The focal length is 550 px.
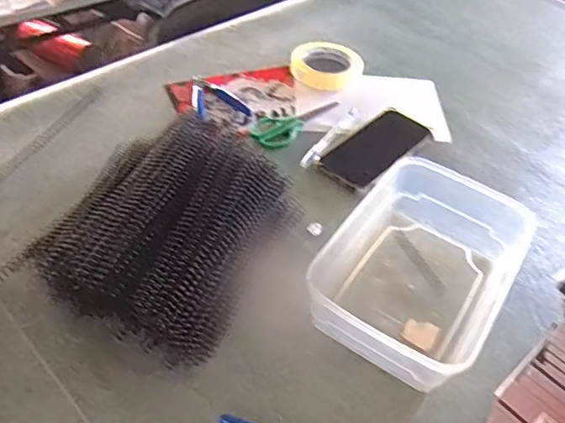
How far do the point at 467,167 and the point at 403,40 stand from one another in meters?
0.349

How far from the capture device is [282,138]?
0.727 meters

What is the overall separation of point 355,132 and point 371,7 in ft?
1.374

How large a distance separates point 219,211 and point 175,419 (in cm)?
19.2

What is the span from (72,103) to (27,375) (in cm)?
40.9

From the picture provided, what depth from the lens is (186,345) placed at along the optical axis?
48.6cm

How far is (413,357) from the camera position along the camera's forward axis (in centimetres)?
45.9

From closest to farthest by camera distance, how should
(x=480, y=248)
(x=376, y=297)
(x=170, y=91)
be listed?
(x=376, y=297) < (x=480, y=248) < (x=170, y=91)

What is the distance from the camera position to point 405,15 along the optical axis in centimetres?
103.7

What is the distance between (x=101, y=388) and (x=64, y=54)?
61.34 inches

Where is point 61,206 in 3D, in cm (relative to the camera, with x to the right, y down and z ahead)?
(-24.6, -0.6, 61.3)

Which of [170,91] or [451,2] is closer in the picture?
[170,91]

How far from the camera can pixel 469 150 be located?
2.422 feet

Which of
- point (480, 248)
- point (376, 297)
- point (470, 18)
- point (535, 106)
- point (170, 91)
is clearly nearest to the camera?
point (376, 297)

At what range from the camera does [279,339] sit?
0.508m

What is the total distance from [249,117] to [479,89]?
15.34 inches

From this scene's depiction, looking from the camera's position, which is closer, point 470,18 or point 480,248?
point 480,248

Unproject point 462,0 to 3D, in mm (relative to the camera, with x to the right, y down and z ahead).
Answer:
(370, -436, 1133)

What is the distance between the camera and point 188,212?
521 mm

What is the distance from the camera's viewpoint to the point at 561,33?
42.32 inches

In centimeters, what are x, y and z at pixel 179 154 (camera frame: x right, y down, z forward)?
(-10.7, -5.9, 57.0)

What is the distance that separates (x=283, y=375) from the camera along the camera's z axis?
49.0 centimetres
